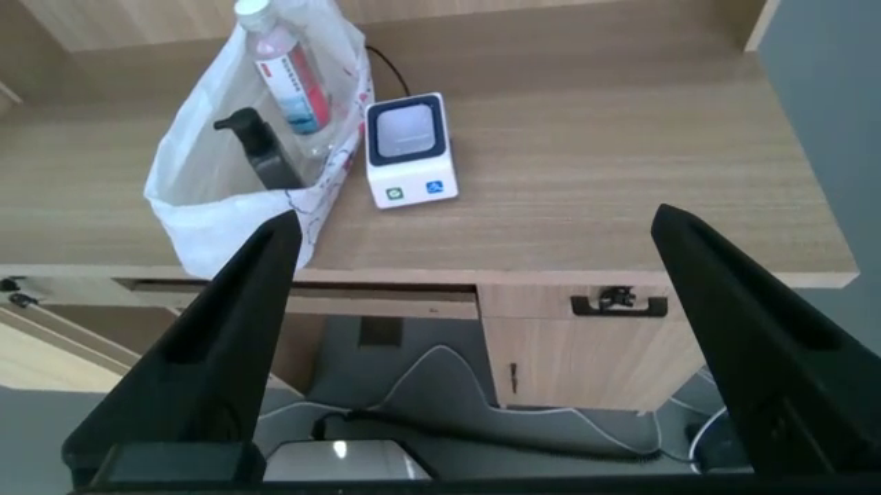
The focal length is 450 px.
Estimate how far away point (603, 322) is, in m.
0.583
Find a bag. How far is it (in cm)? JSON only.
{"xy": [197, 160], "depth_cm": 45.7}
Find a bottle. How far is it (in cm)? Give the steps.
Pixel: (267, 157)
Edge pixels: (250, 163), (277, 140)
Size in the image = sqrt((277 - 250)**2 + (163 - 140)**2) = 35 px
True size ~ 3.7 cm
Depth = focal length * true size / size in the image = 450 * 3.7 / 35 = 47.6 cm
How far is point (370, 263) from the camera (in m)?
0.492
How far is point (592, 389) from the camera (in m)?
0.842
